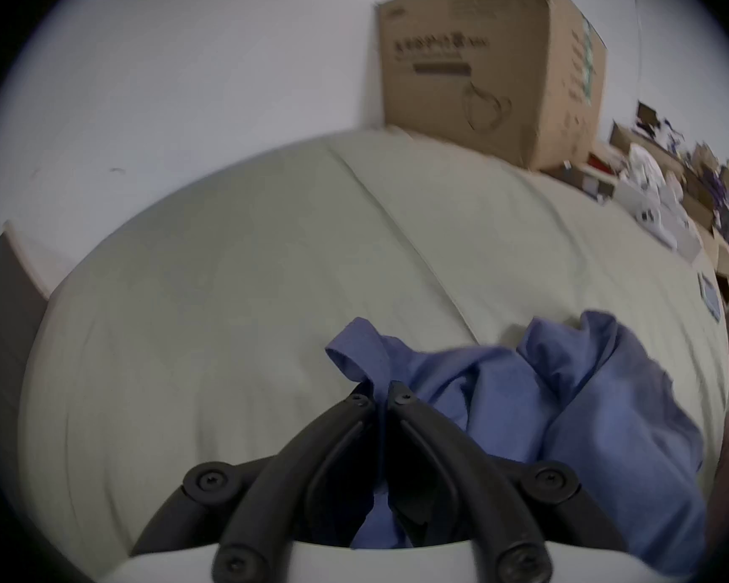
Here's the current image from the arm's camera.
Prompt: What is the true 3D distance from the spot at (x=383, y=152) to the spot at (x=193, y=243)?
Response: About 405 mm.

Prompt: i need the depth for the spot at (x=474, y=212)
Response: About 271 mm.

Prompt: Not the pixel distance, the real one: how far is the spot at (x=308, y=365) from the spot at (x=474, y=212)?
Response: About 260 mm.

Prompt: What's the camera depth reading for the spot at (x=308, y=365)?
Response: About 156 mm.

